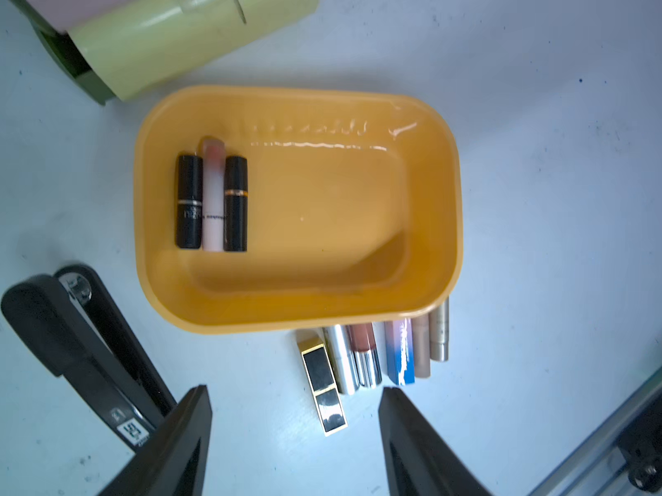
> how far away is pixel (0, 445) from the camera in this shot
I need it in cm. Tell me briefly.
Pixel (0, 445) sits 20.4 centimetres from the camera.
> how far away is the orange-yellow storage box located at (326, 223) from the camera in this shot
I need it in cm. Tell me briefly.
The orange-yellow storage box located at (326, 223) sits 27.2 centimetres from the camera.
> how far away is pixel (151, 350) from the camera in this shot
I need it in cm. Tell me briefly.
Pixel (151, 350) sits 23.3 centimetres from the camera.
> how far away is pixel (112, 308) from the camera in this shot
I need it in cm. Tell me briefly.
Pixel (112, 308) sits 22.0 centimetres from the camera.
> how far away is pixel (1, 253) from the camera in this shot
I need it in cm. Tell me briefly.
Pixel (1, 253) sits 20.5 centimetres from the camera.
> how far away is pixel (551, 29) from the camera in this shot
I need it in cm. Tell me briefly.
Pixel (551, 29) sits 34.6 centimetres from the camera.
